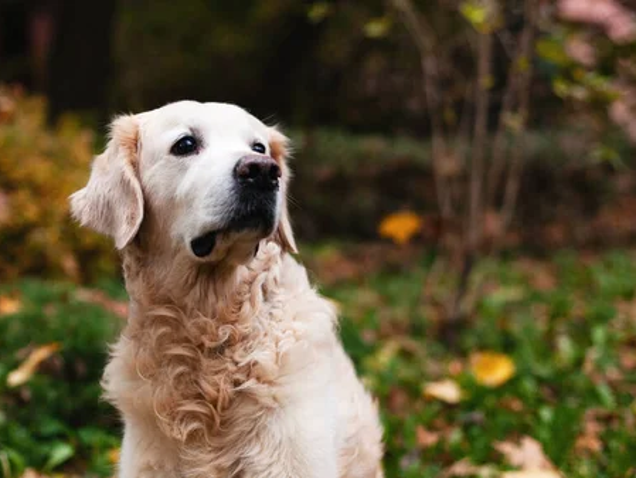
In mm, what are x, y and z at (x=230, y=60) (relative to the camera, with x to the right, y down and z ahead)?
(-1197, -2431, 10392)

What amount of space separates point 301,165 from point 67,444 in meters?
6.17

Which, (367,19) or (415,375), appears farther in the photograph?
(367,19)

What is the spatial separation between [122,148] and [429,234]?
7105 millimetres

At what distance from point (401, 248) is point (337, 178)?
115 centimetres

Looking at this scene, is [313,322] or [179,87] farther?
[179,87]

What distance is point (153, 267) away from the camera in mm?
2559

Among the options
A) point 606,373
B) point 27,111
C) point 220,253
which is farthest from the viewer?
point 27,111

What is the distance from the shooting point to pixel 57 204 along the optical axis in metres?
6.38

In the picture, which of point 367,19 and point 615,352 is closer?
point 615,352

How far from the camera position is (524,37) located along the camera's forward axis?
205 inches

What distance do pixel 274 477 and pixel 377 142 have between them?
748cm

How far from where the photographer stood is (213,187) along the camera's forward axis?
2.32 m

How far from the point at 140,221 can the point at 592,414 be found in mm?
2762

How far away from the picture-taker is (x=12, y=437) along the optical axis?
343 cm

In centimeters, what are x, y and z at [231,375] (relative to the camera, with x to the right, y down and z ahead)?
(-27, 42, 238)

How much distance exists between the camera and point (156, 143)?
253 cm

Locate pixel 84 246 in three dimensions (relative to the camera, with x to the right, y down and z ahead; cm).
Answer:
(-203, 6, 660)

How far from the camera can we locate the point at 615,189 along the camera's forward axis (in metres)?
9.55

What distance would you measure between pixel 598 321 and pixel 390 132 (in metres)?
5.46

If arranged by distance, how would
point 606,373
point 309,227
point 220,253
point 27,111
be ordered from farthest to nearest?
point 309,227 > point 27,111 > point 606,373 > point 220,253

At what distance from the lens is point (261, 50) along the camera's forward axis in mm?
10427

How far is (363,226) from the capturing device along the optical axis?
31.1 feet
